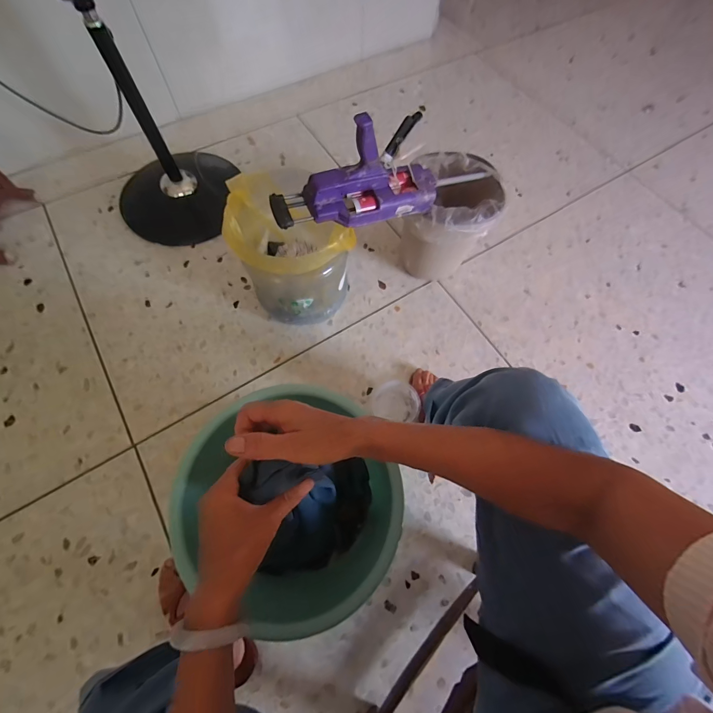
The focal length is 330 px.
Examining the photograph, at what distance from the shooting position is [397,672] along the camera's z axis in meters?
0.62

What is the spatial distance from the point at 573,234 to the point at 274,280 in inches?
38.54

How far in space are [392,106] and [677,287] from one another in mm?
1205

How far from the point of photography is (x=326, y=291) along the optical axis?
79.0 centimetres

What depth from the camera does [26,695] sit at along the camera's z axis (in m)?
0.60

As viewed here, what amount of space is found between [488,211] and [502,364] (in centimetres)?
38.9

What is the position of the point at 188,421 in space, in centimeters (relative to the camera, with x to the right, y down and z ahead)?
(-40.5, 15.6, 78.7)

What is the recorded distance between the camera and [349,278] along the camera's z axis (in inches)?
38.19

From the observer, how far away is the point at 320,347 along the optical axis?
2.848 ft

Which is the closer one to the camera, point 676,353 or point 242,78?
point 676,353

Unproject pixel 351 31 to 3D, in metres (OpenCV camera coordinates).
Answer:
(-0.020, -1.338, 1.343)

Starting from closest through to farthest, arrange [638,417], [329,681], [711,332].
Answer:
[329,681] → [638,417] → [711,332]

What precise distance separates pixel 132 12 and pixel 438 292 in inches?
48.20

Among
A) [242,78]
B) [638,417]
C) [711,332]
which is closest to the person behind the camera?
[638,417]

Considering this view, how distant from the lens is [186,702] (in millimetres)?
241

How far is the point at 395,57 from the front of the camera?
4.639 feet

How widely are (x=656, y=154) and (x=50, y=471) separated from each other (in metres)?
2.15

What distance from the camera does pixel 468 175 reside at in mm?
782

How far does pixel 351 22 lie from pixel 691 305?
1.61 meters

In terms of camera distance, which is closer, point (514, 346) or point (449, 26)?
point (514, 346)

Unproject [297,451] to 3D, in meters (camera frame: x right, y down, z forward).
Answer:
(-0.054, 0.088, 0.300)

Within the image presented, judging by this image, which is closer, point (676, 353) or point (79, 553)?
point (79, 553)

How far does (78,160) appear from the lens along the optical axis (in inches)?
41.72
